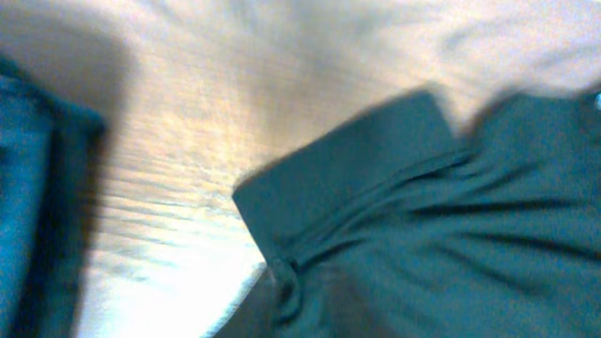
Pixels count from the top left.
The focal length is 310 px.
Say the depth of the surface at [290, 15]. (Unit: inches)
11.4

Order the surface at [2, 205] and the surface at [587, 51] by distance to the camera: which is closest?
surface at [2, 205]

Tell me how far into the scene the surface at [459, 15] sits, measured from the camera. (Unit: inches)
12.6

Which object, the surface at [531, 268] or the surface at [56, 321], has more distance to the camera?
surface at [531, 268]

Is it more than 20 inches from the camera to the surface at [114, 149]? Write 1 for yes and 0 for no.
0

